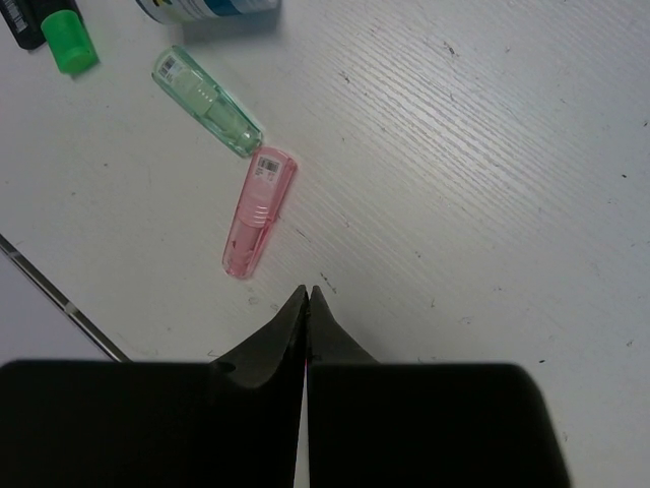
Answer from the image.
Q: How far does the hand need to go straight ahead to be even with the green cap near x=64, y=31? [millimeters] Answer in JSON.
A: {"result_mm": 193}
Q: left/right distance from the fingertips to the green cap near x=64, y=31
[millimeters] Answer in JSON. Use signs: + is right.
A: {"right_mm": -167}
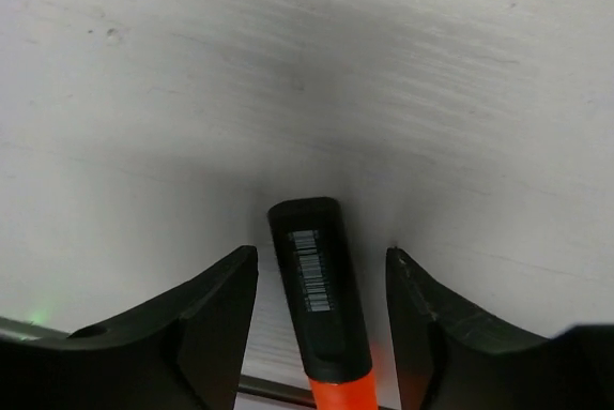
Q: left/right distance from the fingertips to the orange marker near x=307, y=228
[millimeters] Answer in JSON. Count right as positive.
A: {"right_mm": -3}
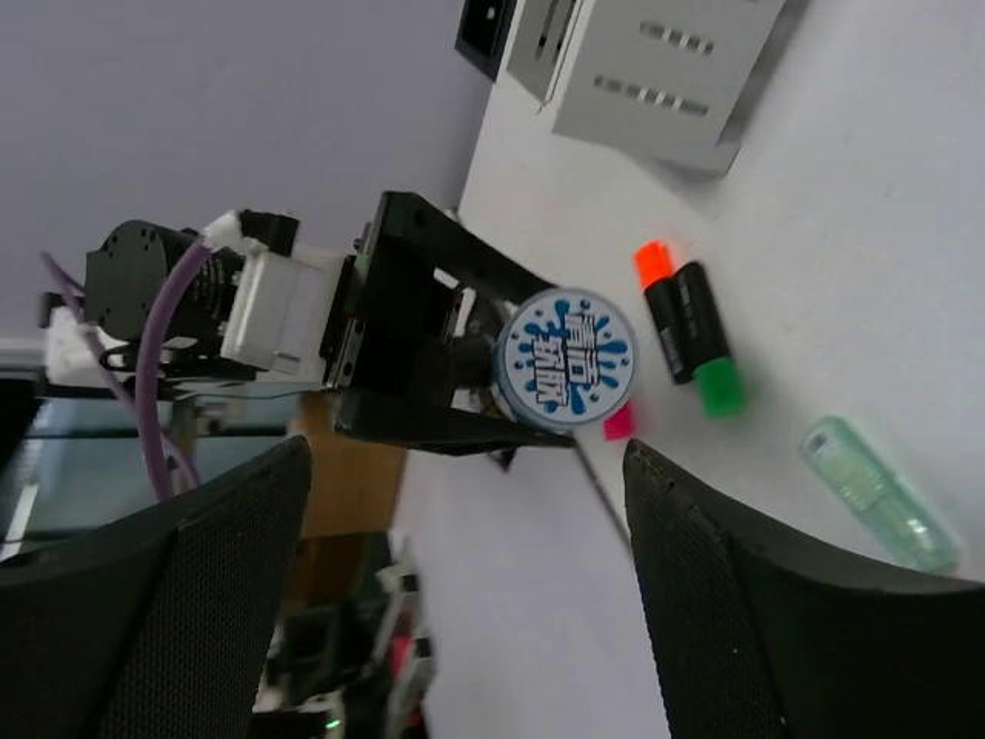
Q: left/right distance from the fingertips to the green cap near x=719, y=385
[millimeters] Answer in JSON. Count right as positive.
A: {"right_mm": 145}
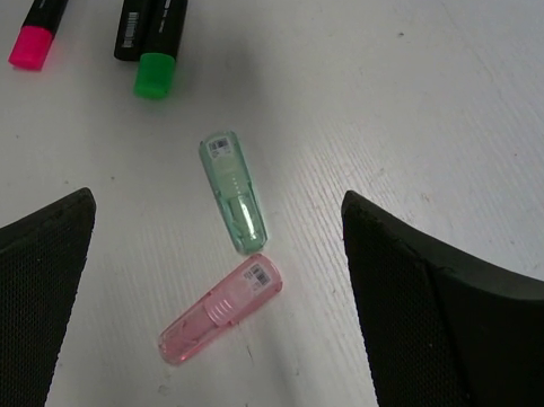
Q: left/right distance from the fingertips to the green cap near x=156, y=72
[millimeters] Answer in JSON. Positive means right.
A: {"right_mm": -54}
